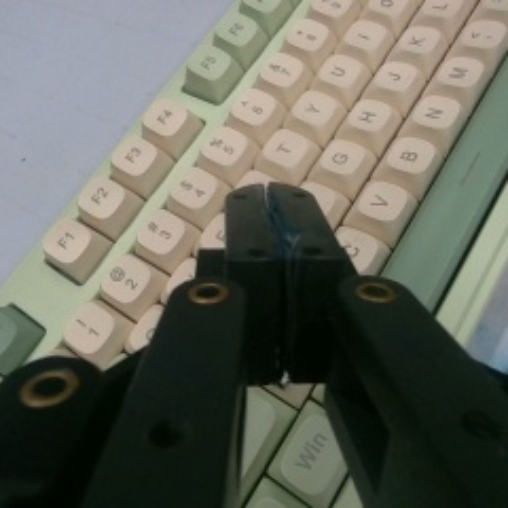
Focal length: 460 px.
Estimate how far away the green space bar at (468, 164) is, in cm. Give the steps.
Real size ~ 1.7 cm
Endpoints: (449, 154), (499, 181)
Apparent size = sqrt((499 - 449)**2 + (181 - 154)**2) = 57 px
Distance = focal length * real size / apparent size = 460 * 1.7 / 57 = 13.7 cm
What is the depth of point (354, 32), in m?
0.17
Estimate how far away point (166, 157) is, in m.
0.17
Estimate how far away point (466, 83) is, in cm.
15.2
